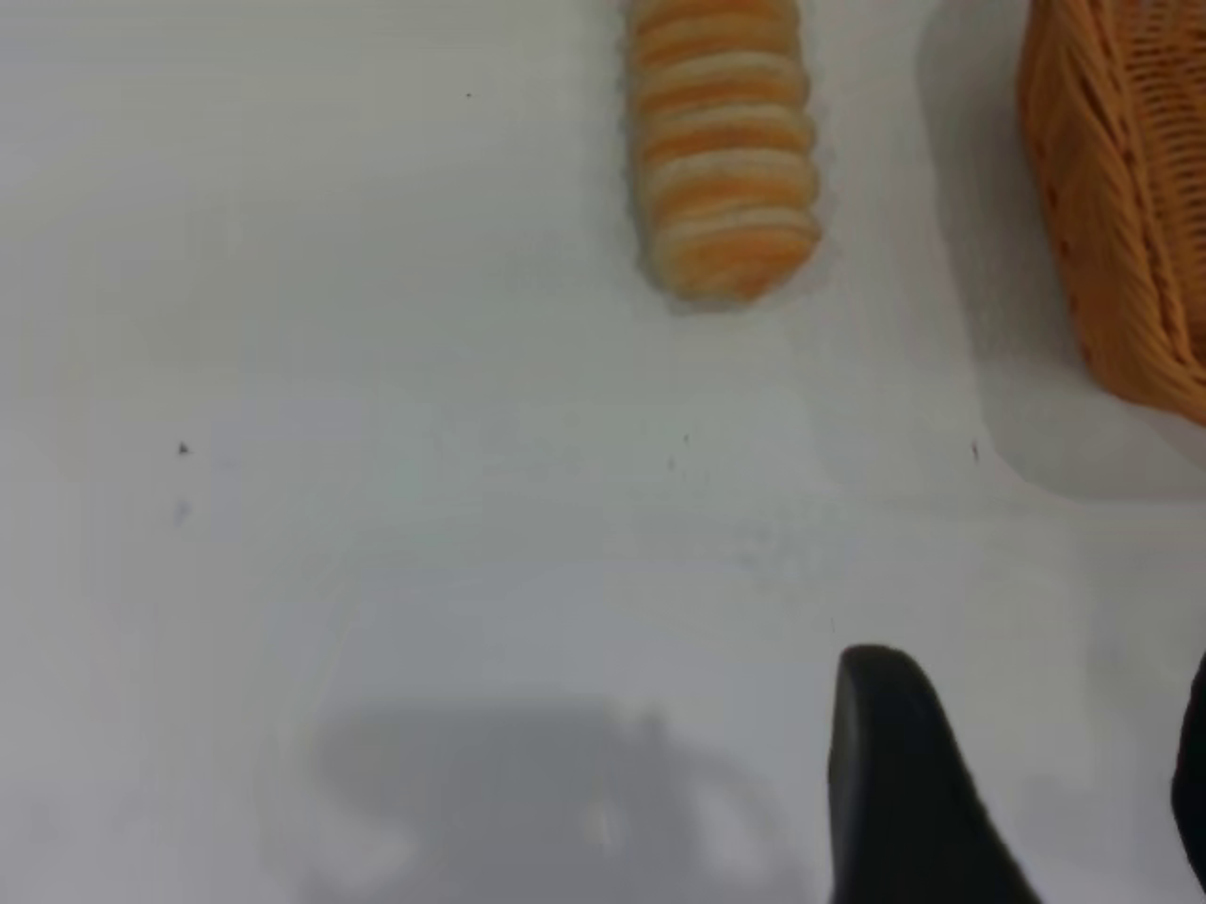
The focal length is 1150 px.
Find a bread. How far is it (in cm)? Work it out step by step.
Location: (722, 151)
Opposite edges: (627, 153), (814, 146)
Span in pixels = √((814 − 627)² + (153 − 146)²) = 187 px
True span ≈ 6.5 cm
Depth = focal length × true span / span in pixels = 1150 × 6.5 / 187 = 40.0 cm
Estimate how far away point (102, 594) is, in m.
0.375
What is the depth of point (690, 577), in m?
0.392
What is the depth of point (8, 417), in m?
0.386
